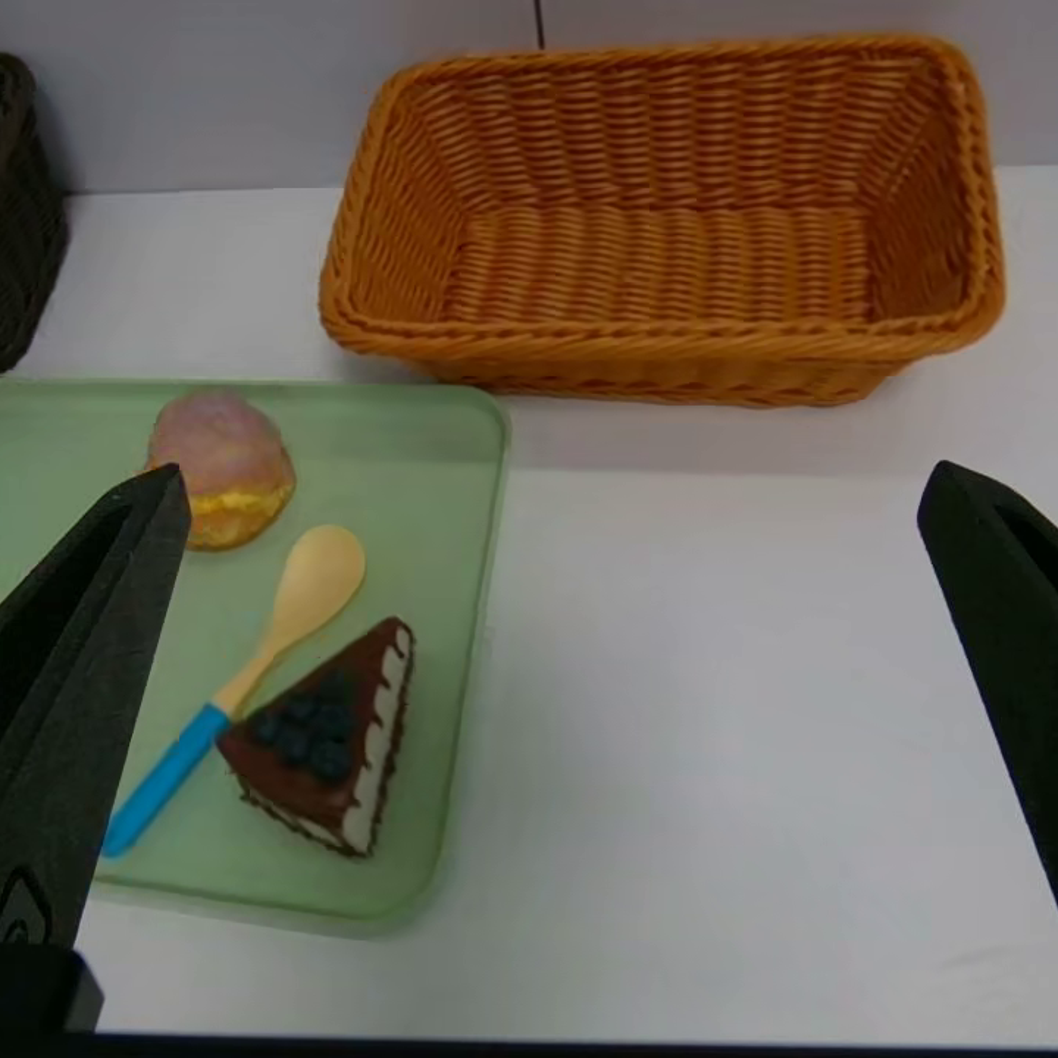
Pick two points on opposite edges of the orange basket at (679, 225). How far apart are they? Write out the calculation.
Actual span ≈ 29.1 cm
Edge pixels: (329, 248), (995, 212)
Span in pixels = √((995 − 329)² + (248 − 212)²) = 667 px
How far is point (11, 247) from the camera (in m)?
0.549
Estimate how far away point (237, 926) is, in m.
0.395
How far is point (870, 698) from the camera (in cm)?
39.2
